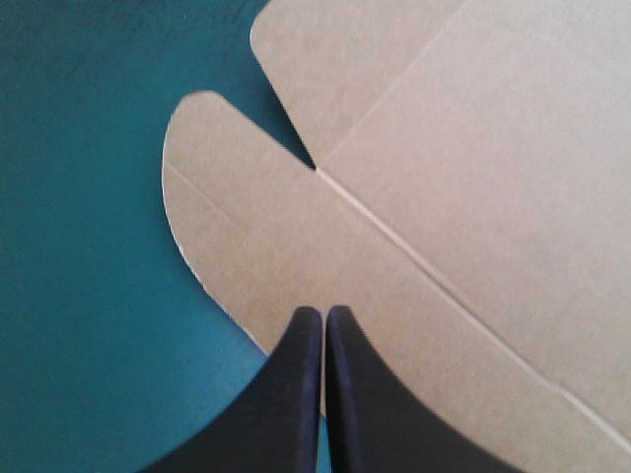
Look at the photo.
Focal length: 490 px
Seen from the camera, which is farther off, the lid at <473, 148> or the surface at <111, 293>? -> The surface at <111, 293>, by depth.
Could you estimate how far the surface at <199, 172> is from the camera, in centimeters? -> About 29.5 cm from the camera.
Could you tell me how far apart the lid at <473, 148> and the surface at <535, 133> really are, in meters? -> The distance is about 0.030 m.
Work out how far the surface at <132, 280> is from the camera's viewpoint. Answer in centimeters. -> Approximately 29.7 cm.
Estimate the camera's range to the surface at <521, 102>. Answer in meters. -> Roughly 0.251 m from the viewpoint.
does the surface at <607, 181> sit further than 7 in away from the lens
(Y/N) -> Y
